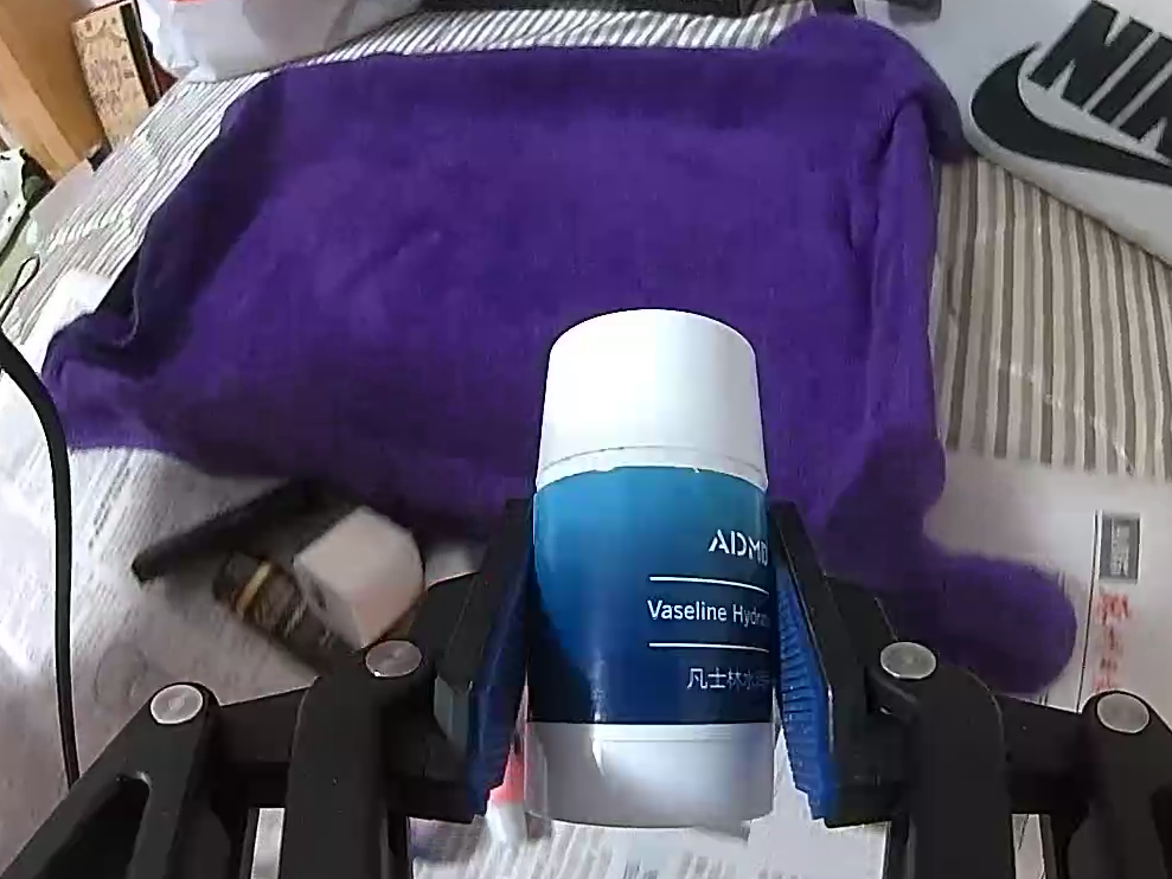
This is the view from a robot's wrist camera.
Splitting the image down the middle, would the left piece hold more or less of the purple terry towel @ <350, 302> than the right piece?
Answer:
more
Should the camera pan left to bring the purple terry towel @ <350, 302> to the centre of the shot?
Answer:
yes
